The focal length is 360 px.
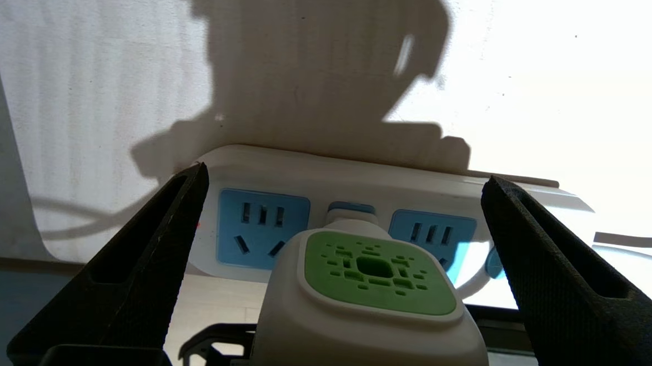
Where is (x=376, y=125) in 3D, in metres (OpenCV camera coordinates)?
(0.020, -0.022, 0.144)

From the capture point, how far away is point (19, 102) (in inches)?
5.24

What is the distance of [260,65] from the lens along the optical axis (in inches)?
5.20

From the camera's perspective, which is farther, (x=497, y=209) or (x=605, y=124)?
(x=605, y=124)

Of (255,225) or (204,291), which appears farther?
(204,291)

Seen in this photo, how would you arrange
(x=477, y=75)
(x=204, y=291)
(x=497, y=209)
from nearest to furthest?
(x=497, y=209) < (x=477, y=75) < (x=204, y=291)

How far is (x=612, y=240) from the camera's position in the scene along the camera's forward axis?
17.3cm

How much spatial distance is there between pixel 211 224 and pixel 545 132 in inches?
5.33

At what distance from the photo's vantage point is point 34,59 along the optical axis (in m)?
0.127

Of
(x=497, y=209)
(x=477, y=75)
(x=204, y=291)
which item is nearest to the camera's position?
(x=497, y=209)

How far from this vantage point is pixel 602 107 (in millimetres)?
143

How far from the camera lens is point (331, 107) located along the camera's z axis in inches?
5.51

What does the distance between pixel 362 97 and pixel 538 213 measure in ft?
0.233

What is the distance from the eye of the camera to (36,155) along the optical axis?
0.142 meters

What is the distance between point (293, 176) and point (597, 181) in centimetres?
12.9

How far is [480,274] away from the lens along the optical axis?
0.484 ft

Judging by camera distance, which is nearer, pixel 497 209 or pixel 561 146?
pixel 497 209

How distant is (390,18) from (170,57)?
0.078 m

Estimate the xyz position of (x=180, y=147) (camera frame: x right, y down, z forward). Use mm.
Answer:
(-58, -14, 144)

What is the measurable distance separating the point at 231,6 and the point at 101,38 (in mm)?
47

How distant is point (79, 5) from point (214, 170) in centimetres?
7.0

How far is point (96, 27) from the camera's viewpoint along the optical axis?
0.124 meters

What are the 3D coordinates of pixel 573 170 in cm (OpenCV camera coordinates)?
(10.4, -0.5, 15.4)
